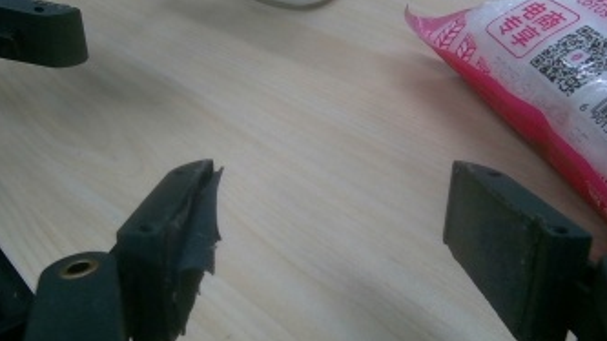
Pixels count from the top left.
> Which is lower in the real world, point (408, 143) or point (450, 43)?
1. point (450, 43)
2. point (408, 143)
2. point (408, 143)
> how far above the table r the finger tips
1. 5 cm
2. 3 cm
1. 5 cm
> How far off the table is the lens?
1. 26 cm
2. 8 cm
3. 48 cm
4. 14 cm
4. 14 cm
